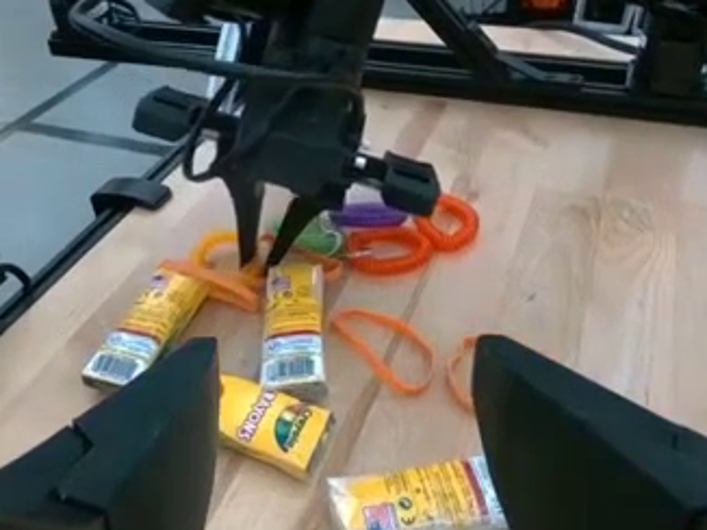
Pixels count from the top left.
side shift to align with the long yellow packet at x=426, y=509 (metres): 0.052 right
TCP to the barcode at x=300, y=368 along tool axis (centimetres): 22.4
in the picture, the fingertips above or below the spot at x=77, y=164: below
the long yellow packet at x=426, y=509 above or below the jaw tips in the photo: below
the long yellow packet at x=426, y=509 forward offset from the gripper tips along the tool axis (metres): 0.141
